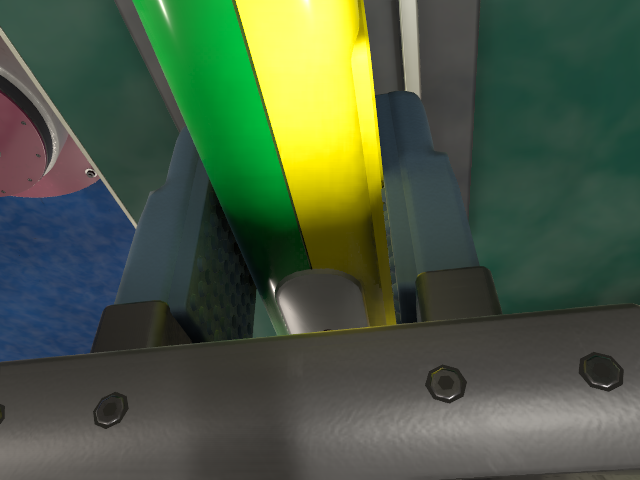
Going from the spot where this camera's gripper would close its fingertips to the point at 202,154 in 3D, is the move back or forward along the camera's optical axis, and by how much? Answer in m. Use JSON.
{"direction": "back", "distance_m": 0.039}

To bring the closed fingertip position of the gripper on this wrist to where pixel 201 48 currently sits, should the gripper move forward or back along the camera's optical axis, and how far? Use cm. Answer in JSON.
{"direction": "back", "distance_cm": 5.6}

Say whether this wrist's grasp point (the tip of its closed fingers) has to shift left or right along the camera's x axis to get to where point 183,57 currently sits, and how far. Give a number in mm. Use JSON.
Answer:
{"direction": "left", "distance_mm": 18}

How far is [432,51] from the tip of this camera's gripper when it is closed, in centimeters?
8.4

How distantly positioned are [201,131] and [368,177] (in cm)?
3.1

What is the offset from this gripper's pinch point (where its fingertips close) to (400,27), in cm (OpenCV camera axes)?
(2.8, -5.0, 3.5)

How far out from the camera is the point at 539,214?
26.1 centimetres

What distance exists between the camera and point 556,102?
209mm

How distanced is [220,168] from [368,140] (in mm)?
27

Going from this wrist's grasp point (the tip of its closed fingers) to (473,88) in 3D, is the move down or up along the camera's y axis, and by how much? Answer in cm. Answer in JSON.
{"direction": "up", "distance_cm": 3.9}

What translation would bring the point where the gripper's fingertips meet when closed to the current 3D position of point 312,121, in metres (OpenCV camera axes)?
(0.001, -0.001, -0.047)

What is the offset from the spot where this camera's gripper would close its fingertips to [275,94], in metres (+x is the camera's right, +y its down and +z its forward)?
(-0.005, -0.004, -0.050)

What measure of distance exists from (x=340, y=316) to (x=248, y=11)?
0.073 metres

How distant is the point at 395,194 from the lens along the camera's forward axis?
93 millimetres

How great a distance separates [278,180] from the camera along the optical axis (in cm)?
9.3

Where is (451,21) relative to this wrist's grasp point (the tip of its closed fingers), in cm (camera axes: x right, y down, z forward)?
(4.7, -5.6, 4.5)

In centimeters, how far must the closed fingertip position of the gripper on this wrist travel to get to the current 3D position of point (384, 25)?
7.6

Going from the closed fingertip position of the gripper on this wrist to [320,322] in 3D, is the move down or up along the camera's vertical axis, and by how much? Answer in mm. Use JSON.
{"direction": "down", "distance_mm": 39}

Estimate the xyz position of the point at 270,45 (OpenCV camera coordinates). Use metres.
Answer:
(-0.007, -0.028, 0.074)

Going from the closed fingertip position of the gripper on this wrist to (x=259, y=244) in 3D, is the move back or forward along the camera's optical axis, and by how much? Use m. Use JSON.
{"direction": "back", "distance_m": 0.024}
